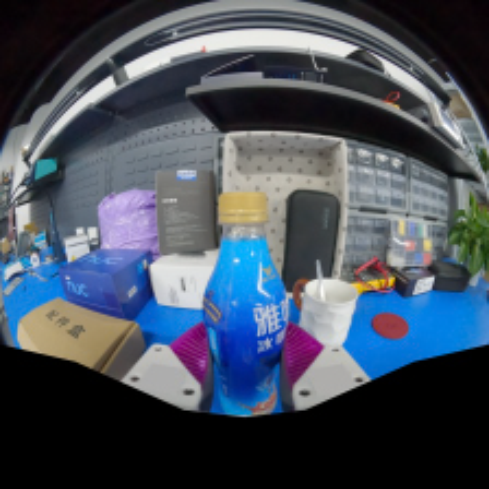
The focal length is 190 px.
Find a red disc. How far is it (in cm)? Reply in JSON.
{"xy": [387, 324], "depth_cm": 26.3}
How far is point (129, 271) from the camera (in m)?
0.318
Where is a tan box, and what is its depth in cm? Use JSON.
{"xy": [110, 346], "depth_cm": 16.1}
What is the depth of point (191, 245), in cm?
43.4
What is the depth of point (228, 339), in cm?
9.3
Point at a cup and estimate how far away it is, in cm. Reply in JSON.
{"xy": [328, 319], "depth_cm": 21.8}
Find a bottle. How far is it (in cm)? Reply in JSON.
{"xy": [245, 297], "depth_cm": 9.2}
